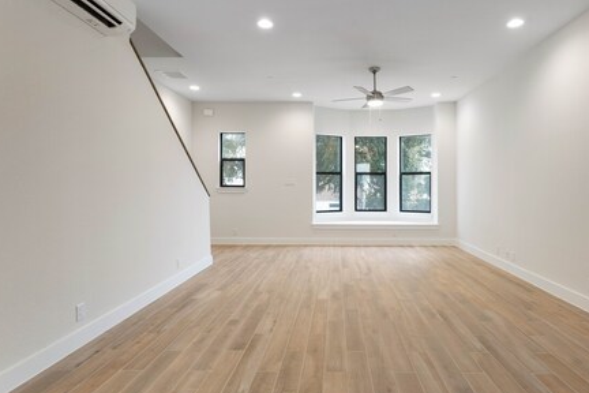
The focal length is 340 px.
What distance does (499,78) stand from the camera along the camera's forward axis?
15.2 ft

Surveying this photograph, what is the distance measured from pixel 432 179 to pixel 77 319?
6421 mm

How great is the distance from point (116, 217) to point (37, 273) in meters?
0.83

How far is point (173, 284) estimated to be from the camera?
13.7 feet

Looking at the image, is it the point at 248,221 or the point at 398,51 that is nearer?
the point at 398,51

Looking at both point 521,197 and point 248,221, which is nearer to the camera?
point 521,197

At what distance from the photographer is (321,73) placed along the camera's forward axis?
5008 mm

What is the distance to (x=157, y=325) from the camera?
3092mm

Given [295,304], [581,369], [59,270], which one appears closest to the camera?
[581,369]

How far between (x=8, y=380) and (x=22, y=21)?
206 cm

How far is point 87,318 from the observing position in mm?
2800

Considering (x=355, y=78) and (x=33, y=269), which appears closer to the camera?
(x=33, y=269)

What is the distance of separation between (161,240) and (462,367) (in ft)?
10.2

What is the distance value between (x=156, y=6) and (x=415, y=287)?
13.0ft

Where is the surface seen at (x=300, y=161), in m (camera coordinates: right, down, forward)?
(0.18, -0.73, 7.04)

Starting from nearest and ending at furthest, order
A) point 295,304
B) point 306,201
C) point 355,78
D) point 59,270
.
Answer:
1. point 59,270
2. point 295,304
3. point 355,78
4. point 306,201

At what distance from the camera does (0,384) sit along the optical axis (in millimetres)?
2107

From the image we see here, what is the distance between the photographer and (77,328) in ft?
8.85

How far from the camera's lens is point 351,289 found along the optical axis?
3.95m

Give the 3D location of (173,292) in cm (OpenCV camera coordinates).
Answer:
(-129, 105, 403)

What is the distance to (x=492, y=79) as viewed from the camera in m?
4.87

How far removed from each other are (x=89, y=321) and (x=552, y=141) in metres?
4.63

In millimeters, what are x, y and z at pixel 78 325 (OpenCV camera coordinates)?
(-1524, 915, 2712)
